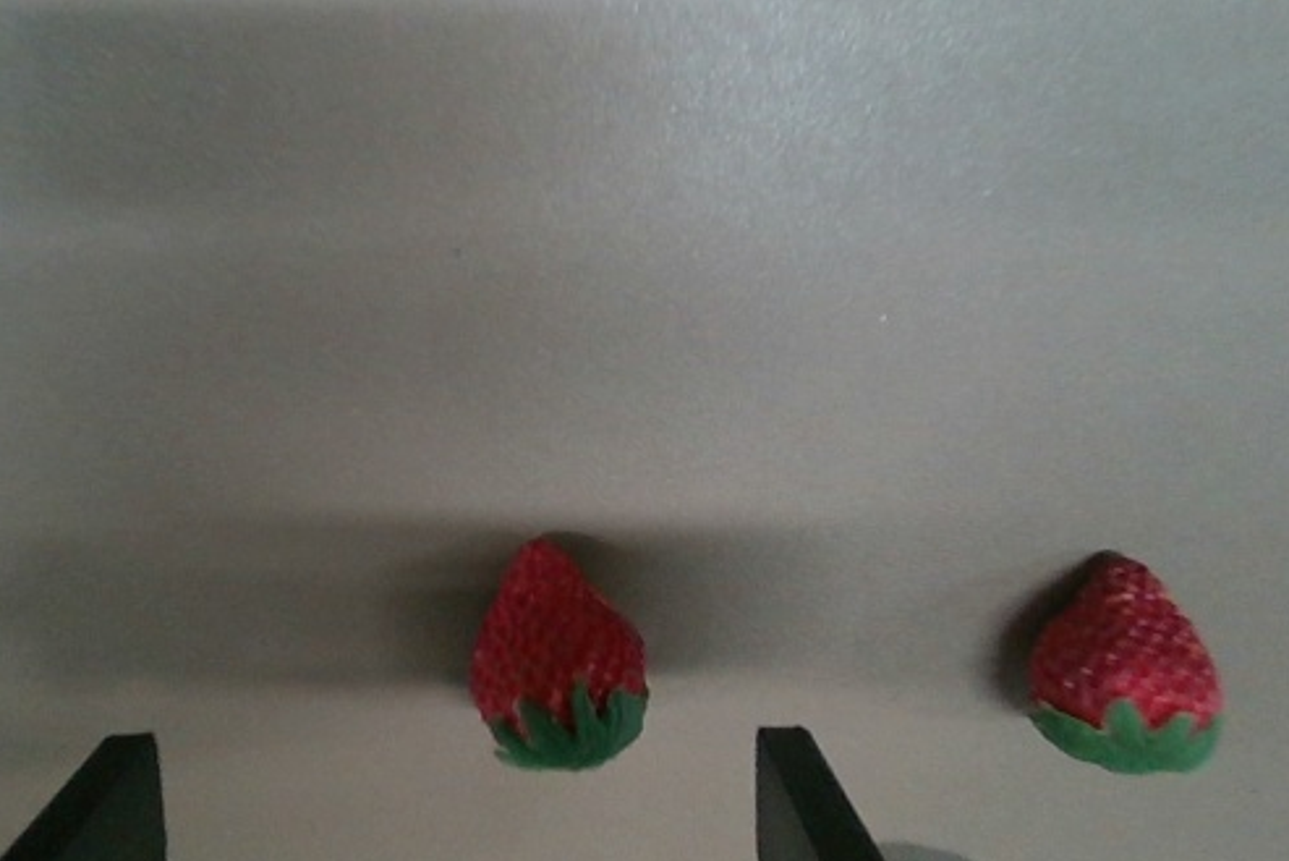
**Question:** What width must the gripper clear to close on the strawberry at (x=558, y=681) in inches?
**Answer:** 1.1 in.

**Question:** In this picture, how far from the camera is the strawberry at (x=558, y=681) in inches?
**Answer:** 6.5 in.

